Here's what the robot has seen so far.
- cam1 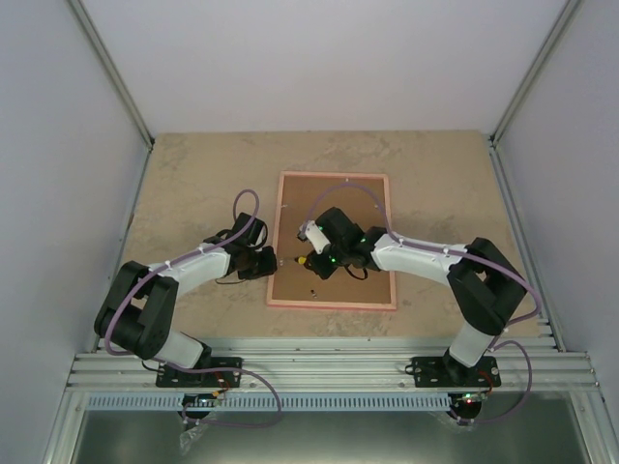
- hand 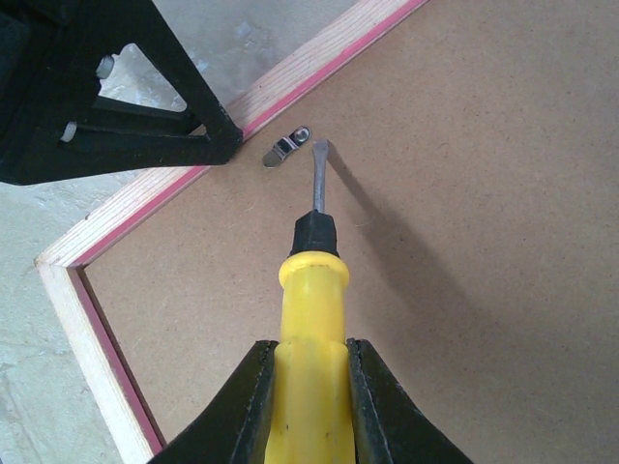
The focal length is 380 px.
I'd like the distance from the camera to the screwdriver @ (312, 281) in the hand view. About 0.094 metres
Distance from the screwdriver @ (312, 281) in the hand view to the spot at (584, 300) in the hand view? About 0.100 metres
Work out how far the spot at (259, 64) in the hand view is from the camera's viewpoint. About 0.181 metres
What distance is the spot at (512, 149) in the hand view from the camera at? About 0.139 metres
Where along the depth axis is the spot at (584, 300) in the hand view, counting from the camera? About 0.128 metres
